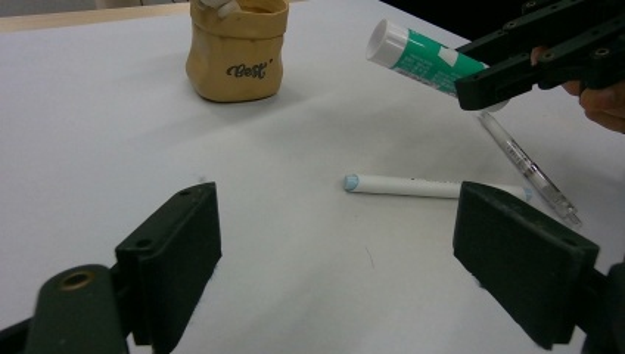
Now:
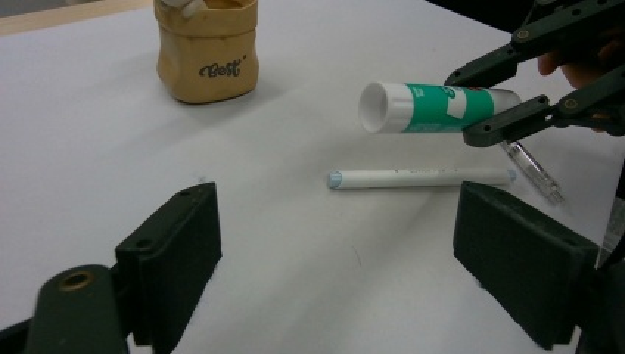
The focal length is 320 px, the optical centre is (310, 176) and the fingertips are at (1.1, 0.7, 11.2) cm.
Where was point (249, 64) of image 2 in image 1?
[274, 68]
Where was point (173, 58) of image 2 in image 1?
[203, 56]
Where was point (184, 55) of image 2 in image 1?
[215, 53]
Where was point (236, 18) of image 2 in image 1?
[267, 22]
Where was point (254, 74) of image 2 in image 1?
[277, 79]
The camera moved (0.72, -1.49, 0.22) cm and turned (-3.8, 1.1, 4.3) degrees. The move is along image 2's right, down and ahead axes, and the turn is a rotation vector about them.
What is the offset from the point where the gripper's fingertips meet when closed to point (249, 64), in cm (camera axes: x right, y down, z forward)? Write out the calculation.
In image 1: (274, 68)
Lens distortion: small
With the camera's turn undone = (274, 68) rotated by (3.8, -1.1, -4.3) degrees = (258, 47)
Shift in y = 47 - 64 = -17 px
Pixels from centre = 47 - 176 = -129 px
Depth = (focal length * move down - pixels from centre * move ahead) / shift = (320 * (-1.49) - (-129) * 0.22) / (-17) = (-476.8 - (-28.38)) / (-17) = -448.42 / (-17) = 26.4 cm
Right of the camera = (x - centre x) * depth / focal length = (249 - 310) * 26.4 / 320 = -5.0 cm
Down from the camera = (y - centre y) * depth / focal length = (64 - 176) * 26.4 / 320 = -9.2 cm
From the fingertips = (right, down, depth) - fingertips = (-5.0, -9.2, 26.4) - (1.1, 0.7, 11.2) = (-6.1, -9.9, 15.2) cm
Between the fingers? no
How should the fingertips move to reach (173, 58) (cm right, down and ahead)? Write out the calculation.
In image 1: (203, 56)
Lens distortion: small
With the camera's turn undone = (203, 56) rotated by (3.8, -1.1, -4.3) degrees = (183, 39)
Shift in y = 39 - 58 = -19 px
Pixels from centre = 39 - 176 = -137 px
Depth = (focal length * move down - pixels from centre * move ahead) / shift = (320 * (-1.49) - (-137) * 0.22) / (-19) = (-476.8 - (-30.14)) / (-19) = -446.66 / (-19) = 23.5 cm
Right of the camera = (x - centre x) * depth / focal length = (173 - 310) * 23.5 / 320 = -10.1 cm
Down from the camera = (y - centre y) * depth / focal length = (58 - 176) * 23.5 / 320 = -8.7 cm
From the fingertips = (right, down, depth) - fingertips = (-10.1, -8.7, 23.5) - (1.1, 0.7, 11.2) = (-11.2, -9.4, 12.3) cm
Between the fingers? no
